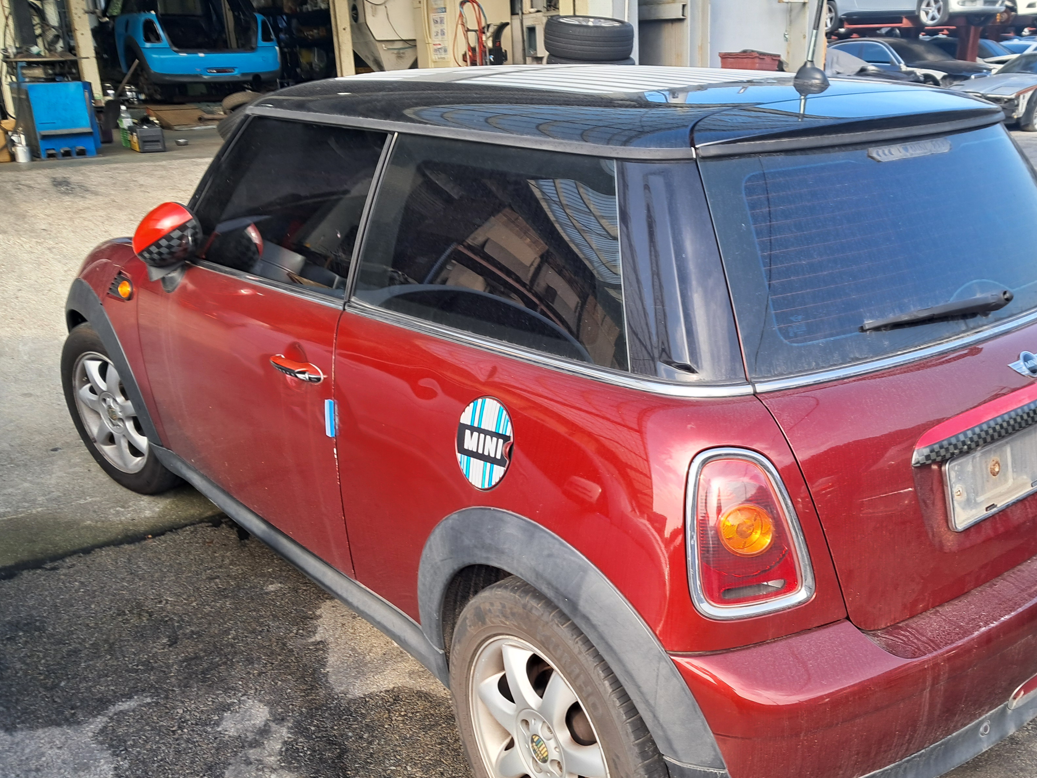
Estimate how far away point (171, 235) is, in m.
2.55
